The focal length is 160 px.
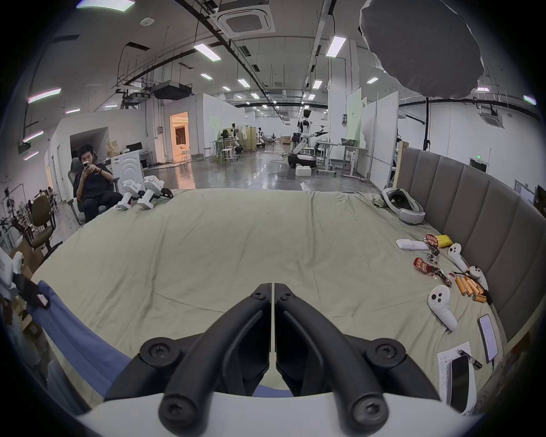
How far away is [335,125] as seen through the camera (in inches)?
186.53

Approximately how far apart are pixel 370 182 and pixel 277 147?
4.29 m

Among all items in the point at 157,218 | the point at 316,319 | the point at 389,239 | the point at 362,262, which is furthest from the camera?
the point at 157,218

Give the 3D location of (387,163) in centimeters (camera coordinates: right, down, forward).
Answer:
(188.0, -91.4, 213.8)

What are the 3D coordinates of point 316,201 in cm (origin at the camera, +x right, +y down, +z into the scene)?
(22.0, -8.9, 79.6)

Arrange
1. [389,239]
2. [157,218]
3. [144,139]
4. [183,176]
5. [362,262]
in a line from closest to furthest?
[362,262]
[389,239]
[157,218]
[183,176]
[144,139]

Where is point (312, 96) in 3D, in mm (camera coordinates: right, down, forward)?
(1691, -5204, 5505)

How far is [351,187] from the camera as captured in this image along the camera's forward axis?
2732 millimetres

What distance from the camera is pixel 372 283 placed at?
337mm

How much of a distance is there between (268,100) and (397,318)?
7.82 metres

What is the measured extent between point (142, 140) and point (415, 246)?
8.52 meters

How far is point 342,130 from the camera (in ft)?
15.53

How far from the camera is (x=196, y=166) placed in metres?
4.92

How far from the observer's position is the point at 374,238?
50.2 centimetres

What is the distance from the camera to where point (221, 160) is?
5.13 meters

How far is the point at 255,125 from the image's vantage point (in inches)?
241.08

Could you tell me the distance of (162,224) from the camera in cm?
58.2

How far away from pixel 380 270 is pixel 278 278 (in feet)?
0.94

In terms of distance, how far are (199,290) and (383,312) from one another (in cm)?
41.7

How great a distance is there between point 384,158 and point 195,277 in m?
3.07

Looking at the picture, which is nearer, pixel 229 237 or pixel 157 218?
pixel 229 237

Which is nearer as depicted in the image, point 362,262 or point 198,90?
point 362,262

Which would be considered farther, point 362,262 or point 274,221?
point 274,221
